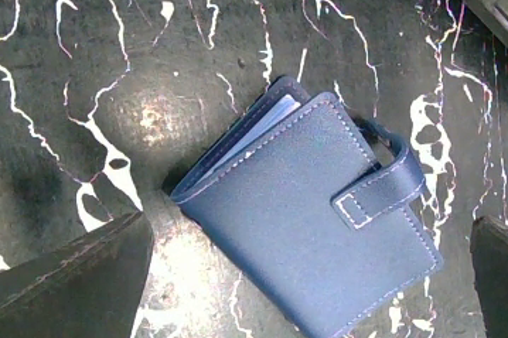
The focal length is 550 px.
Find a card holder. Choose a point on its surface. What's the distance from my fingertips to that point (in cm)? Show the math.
Where the fingertips would meet: at (306, 226), depth ≈ 14.9 cm
Card holder: at (300, 202), depth ≈ 23.5 cm
Forward = object depth - fingertip depth = 23.5 - 14.9 = 8.6 cm
Right of the fingertips ≈ -0.3 cm
Down from the fingertips ≈ 0.1 cm
Distance = √(forward² + right² + down²) = √(8.6² + (-0.3)² + 0.1²) = 8.6 cm
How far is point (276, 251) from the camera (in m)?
0.239
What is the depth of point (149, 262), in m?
0.148
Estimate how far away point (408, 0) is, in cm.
28.2
